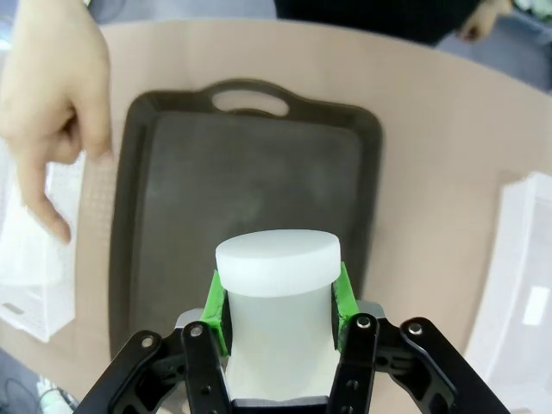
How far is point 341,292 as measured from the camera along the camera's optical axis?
130mm

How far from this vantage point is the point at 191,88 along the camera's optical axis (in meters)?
0.346

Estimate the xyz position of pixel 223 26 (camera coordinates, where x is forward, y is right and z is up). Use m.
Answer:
(0.339, -0.067, 0.238)

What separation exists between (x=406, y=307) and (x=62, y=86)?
377mm

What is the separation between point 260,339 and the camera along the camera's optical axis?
126 millimetres

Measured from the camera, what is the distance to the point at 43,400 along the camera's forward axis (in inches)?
21.67

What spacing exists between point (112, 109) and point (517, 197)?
514mm

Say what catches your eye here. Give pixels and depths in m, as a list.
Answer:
- dark tray [172, 198]: 0.348 m
- bench [431, 112]: 0.315 m
- frosted flask [273, 259]: 0.120 m

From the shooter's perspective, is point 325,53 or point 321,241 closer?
point 321,241

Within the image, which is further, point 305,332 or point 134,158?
point 134,158

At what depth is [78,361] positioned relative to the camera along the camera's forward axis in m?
0.382

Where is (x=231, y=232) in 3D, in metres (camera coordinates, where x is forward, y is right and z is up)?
(0.342, -0.050, -0.019)

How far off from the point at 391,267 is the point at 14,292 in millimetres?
562

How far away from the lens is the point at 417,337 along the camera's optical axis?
98 mm

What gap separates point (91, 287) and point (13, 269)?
7.73 inches

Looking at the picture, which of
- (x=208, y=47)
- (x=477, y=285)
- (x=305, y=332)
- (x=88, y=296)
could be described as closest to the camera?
(x=305, y=332)

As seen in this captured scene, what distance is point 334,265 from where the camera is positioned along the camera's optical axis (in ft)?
0.434

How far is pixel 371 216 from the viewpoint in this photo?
301 mm
